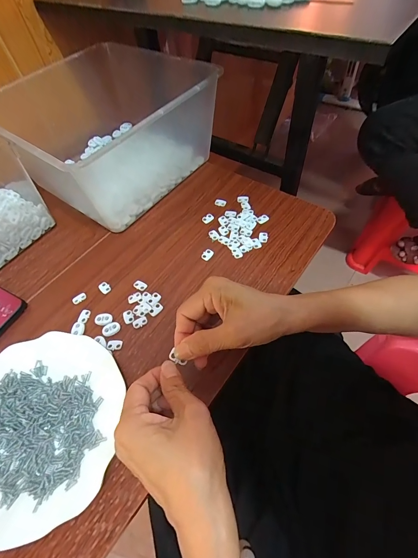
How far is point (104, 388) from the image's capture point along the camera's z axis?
30.7 cm

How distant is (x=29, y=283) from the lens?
419mm

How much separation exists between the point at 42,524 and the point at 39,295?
0.265 meters

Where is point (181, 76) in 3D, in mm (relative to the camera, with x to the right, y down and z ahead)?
(-47, -348, 478)

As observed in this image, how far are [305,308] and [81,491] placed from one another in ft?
0.865

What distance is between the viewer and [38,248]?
0.459 meters

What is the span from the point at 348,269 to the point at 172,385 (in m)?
0.923

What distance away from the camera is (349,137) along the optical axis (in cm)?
130.4

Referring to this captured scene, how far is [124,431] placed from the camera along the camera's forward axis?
0.670ft

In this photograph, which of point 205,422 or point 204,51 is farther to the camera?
point 204,51

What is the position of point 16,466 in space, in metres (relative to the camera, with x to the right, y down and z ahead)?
(-0.190, 0.186, 0.275)

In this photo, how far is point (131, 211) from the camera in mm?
453

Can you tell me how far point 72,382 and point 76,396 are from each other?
20mm

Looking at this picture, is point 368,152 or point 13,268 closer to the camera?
point 13,268

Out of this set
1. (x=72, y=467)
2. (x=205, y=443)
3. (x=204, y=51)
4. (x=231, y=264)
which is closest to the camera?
(x=205, y=443)

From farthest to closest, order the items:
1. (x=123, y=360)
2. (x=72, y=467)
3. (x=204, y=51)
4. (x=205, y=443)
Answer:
(x=204, y=51) → (x=123, y=360) → (x=72, y=467) → (x=205, y=443)

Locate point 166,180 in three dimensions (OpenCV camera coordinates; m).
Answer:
(-0.076, -0.173, 0.491)

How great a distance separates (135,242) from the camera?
1.435ft

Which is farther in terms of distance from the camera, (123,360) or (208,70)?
(208,70)

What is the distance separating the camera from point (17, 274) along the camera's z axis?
1.413ft

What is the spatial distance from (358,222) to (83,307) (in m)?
1.063

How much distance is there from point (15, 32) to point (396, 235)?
1055mm

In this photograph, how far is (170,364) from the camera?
25.7 centimetres
